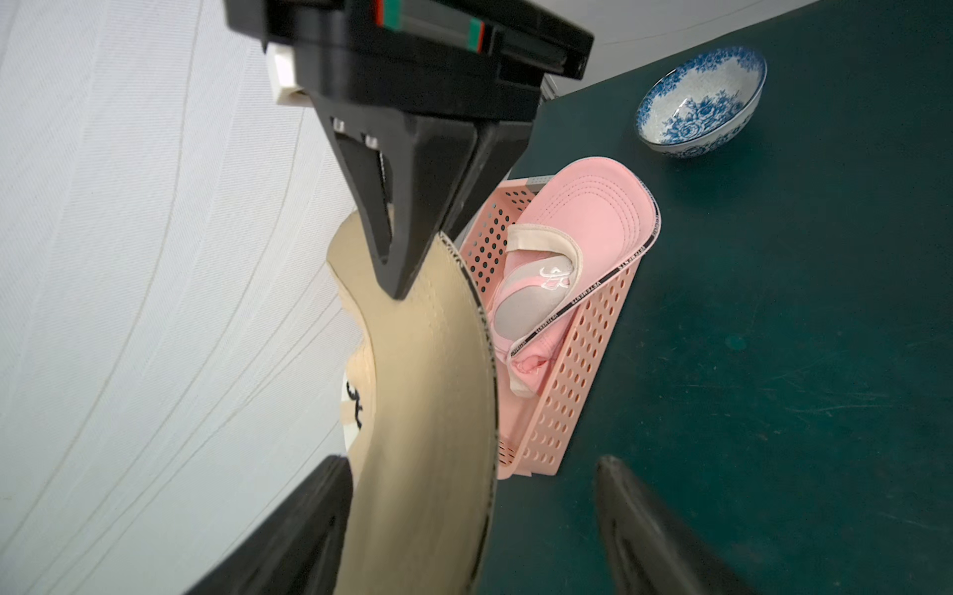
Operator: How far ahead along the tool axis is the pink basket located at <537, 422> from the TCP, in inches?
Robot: about 5.6 in
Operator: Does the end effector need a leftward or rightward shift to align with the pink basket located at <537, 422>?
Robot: right
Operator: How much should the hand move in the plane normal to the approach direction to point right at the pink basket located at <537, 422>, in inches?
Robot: right by 2.2 in / down by 5.3 in
